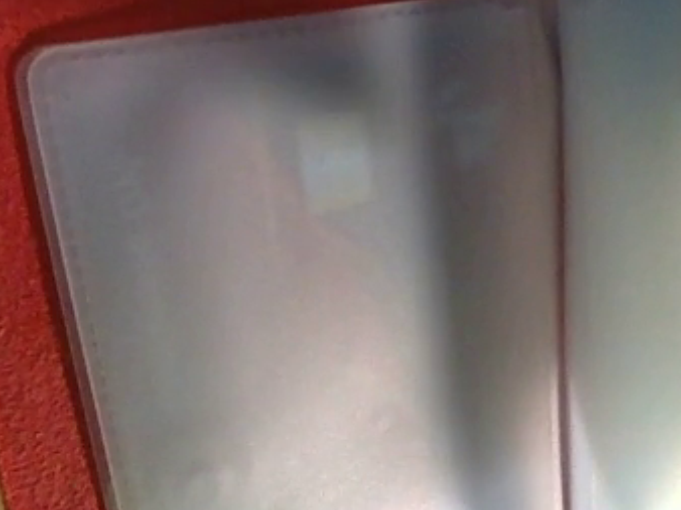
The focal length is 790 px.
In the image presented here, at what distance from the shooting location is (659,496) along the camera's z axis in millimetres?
116

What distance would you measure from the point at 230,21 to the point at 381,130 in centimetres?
2.1

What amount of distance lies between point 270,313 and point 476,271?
0.03 metres

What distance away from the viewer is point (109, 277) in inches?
3.50

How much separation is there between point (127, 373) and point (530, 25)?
0.208ft

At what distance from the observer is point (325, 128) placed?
0.295ft

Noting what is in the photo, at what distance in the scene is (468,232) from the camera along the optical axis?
99mm

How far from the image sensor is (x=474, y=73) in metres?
0.09

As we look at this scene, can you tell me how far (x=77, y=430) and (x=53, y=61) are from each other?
1.64 inches

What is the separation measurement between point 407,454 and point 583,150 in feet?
0.15

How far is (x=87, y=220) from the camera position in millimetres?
87

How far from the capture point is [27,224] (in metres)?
0.09

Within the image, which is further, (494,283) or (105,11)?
(494,283)

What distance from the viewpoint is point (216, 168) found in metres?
0.09

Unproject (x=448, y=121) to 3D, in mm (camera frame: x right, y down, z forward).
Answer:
(13, -16, 94)

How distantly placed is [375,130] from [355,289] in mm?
20

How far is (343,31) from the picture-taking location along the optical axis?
0.09 meters

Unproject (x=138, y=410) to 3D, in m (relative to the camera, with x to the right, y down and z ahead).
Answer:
(-0.023, 0.018, 0.094)

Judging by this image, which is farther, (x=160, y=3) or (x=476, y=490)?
(x=476, y=490)

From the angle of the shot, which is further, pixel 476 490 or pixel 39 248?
pixel 476 490

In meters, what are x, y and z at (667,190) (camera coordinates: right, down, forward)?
(0.043, -0.008, 0.101)
